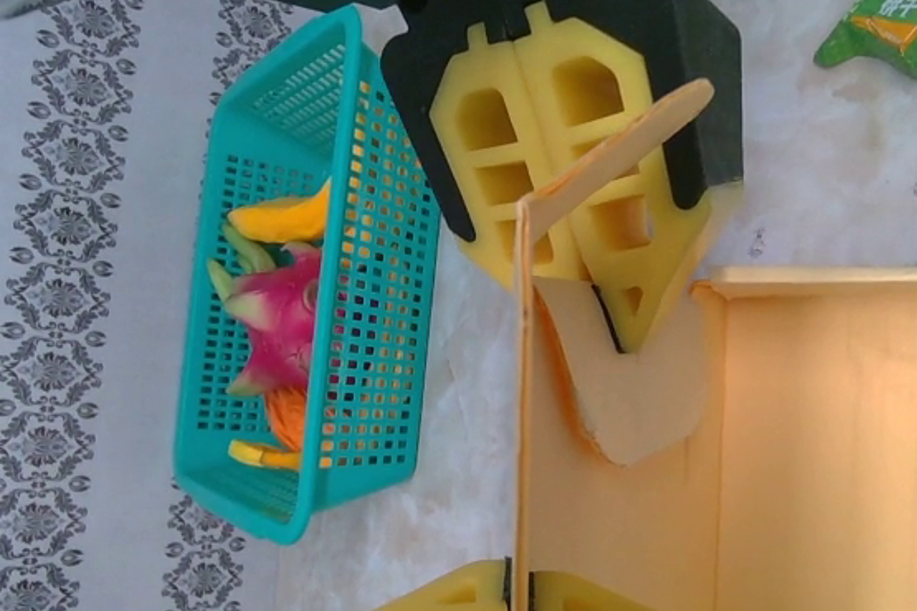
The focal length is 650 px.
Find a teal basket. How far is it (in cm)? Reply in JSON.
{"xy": [309, 116], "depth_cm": 55.1}
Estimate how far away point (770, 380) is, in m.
0.22
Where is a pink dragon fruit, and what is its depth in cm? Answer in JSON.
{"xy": [273, 301], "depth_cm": 46.0}
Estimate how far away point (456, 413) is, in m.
0.46
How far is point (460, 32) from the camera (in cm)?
11.1
